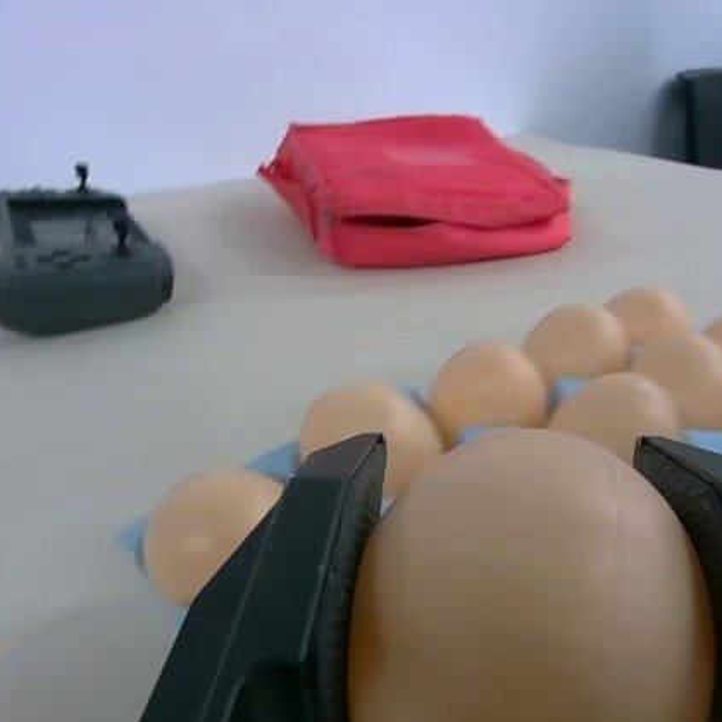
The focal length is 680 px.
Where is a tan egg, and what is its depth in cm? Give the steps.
Pixel: (211, 512)
Edge pixels: (152, 579), (245, 471)
Apparent size = sqrt((245 - 152)^2 + (579 - 471)^2) = 143 px
Actual size ≈ 3.6 cm
Depth = focal length * actual size / apparent size = 680 * 3.6 / 143 = 17.1 cm
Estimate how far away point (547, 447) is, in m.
0.08
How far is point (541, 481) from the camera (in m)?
0.08
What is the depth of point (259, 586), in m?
0.06
